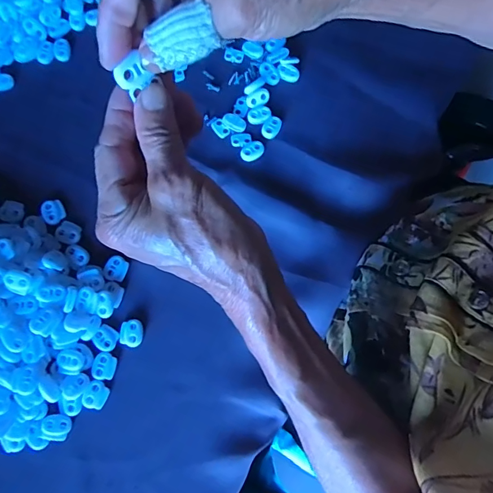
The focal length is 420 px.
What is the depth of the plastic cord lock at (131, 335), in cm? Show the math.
Edges: (131, 319), (131, 348)
True size ≈ 2.4 cm
Size in the image = 348 - 319 = 29 px
Depth = focal length · true size / size in the image = 420 · 2.4 / 29 = 34.8 cm
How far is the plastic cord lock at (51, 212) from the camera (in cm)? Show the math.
Edges: (40, 213), (66, 213)
True size ≈ 2.3 cm
Size in the image = 66 - 40 = 26 px
Depth = focal length · true size / size in the image = 420 · 2.3 / 26 = 37.2 cm
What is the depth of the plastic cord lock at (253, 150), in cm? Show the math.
Edges: (240, 151), (264, 151)
True size ≈ 2.2 cm
Size in the image = 264 - 240 = 24 px
Depth = focal length · true size / size in the image = 420 · 2.2 / 24 = 38.5 cm
